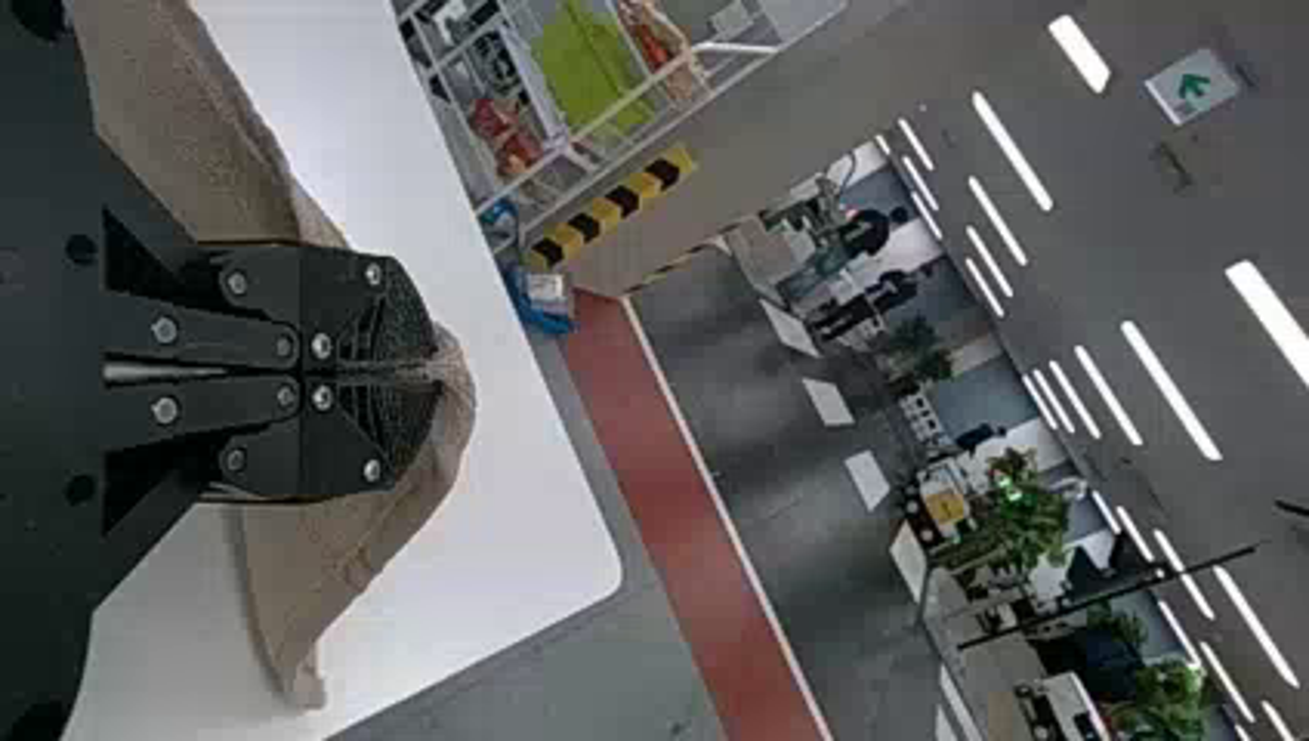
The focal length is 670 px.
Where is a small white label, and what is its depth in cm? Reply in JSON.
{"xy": [1196, 84], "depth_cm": 260.7}
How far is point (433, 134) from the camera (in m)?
0.829
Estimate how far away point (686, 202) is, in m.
2.792
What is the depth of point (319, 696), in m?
0.367
